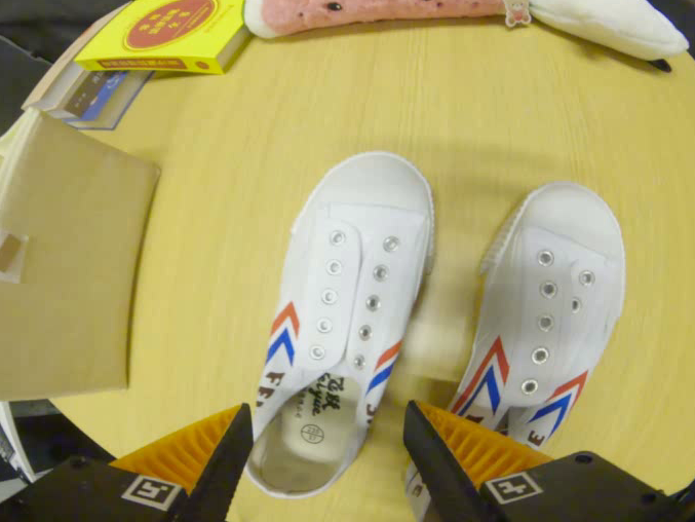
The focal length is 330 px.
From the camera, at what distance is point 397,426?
191 millimetres

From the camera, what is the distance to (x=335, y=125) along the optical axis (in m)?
0.25

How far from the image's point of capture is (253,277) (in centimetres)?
23.9

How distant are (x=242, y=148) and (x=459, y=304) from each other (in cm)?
23.0

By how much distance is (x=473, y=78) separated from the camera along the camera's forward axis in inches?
9.18

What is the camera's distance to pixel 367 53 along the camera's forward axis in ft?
0.87

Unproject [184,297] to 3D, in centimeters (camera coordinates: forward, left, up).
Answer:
(25.0, 13.5, -3.4)

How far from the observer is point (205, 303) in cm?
24.4

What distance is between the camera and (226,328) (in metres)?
0.23

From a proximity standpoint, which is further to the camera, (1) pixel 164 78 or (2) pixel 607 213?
(1) pixel 164 78

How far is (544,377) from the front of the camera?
0.14m

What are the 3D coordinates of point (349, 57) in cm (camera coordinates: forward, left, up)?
(26.9, -0.5, 23.3)

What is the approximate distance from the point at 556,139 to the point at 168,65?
421 mm

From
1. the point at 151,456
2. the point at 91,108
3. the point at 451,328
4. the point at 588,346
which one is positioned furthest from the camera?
the point at 91,108

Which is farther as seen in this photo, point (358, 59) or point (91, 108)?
point (91, 108)

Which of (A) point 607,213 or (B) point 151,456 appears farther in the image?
(A) point 607,213

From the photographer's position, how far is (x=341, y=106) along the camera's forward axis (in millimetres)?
255

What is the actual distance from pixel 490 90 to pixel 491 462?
29.3 cm

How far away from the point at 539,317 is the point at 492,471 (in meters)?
0.09

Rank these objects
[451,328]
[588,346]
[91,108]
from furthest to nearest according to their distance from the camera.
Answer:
[91,108]
[451,328]
[588,346]

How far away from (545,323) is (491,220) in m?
0.09

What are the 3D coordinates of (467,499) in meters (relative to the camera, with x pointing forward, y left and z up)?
(0.066, -0.036, -0.079)

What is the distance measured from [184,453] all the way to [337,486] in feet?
0.52
